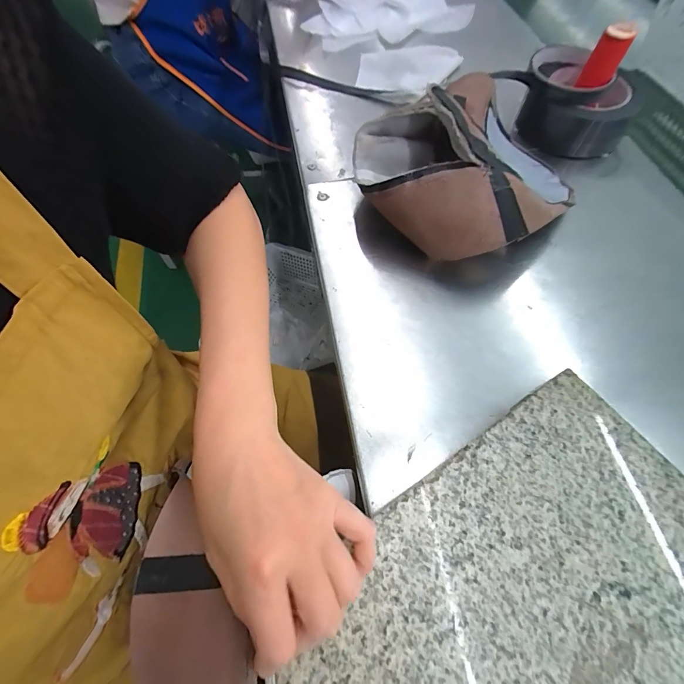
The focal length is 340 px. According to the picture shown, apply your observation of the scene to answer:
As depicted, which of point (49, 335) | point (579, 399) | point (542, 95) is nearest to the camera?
point (49, 335)

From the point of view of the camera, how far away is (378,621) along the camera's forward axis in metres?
0.20

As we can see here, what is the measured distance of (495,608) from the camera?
0.652ft

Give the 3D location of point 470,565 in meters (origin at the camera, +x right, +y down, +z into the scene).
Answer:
(0.079, 0.137, 0.208)

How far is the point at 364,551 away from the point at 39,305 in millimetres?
204

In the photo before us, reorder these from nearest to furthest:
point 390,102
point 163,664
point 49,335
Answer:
point 49,335
point 163,664
point 390,102

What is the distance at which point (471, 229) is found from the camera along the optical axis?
0.29 metres

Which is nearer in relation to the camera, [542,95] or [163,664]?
[163,664]

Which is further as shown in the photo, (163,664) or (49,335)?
(163,664)

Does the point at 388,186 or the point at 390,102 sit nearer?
the point at 388,186

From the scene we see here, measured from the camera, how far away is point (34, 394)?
140mm

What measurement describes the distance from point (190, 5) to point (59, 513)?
0.99 m

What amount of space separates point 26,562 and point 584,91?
0.58 m

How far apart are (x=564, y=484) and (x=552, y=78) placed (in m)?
0.43

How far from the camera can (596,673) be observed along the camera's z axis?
0.18 m

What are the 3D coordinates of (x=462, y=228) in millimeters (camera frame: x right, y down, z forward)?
(101, -95, 286)

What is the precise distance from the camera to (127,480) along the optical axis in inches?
9.05

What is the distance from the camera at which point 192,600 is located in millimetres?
198

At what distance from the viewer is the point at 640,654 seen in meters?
0.19

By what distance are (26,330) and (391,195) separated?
0.865 ft

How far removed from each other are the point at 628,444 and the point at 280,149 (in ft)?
3.11

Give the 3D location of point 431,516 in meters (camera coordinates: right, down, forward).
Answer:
(0.058, 0.113, 0.221)

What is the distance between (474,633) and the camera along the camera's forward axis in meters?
0.19
